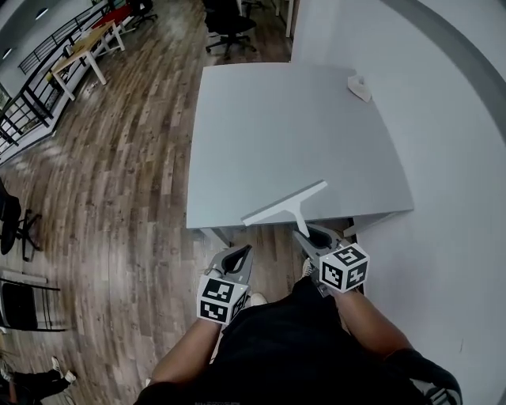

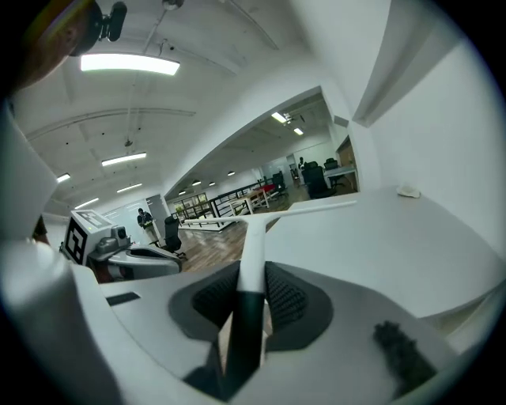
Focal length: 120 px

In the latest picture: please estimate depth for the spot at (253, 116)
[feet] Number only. 6.1
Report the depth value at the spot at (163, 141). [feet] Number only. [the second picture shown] 10.7
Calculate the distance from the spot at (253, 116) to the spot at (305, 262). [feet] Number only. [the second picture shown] 7.6
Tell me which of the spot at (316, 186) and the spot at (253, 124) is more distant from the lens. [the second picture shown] spot at (316, 186)
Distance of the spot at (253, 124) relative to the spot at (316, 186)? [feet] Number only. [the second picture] 6.3
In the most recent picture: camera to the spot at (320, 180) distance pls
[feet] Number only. 8.4
